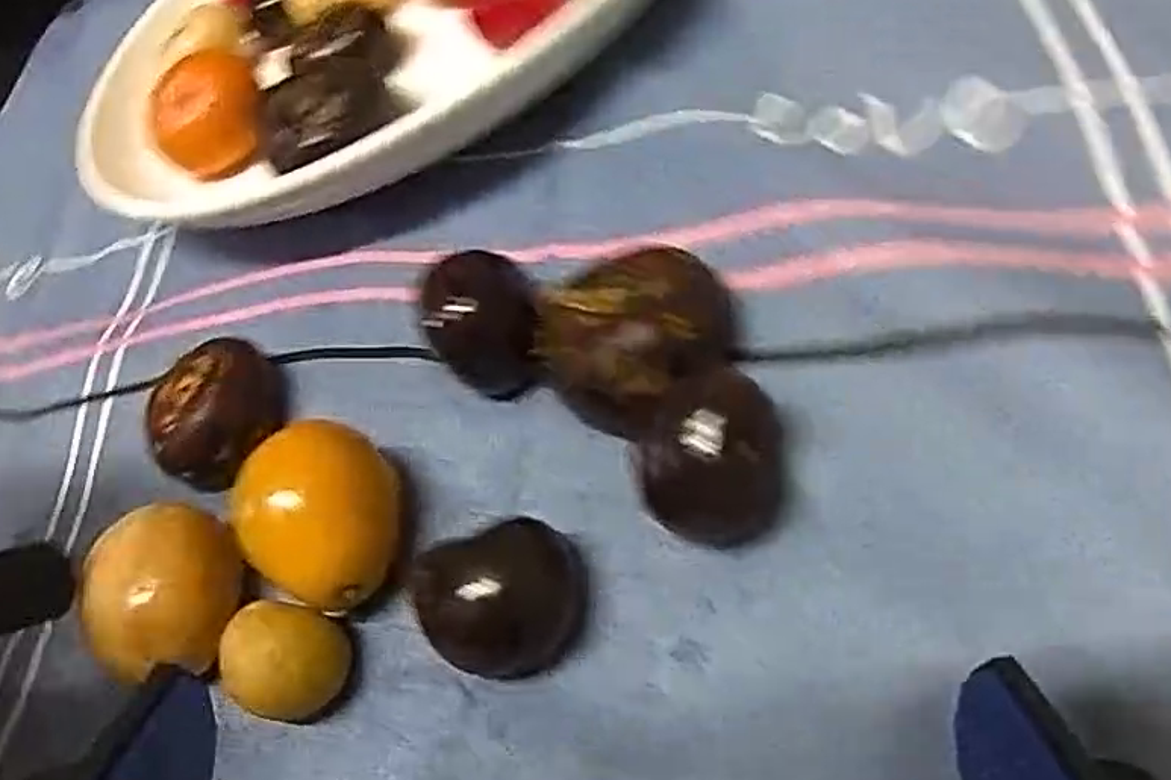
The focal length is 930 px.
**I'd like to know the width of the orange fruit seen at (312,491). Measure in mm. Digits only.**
40

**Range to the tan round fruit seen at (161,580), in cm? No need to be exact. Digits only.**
19

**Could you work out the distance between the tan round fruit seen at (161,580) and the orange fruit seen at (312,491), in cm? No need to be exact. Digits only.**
5

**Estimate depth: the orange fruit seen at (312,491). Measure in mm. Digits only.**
188

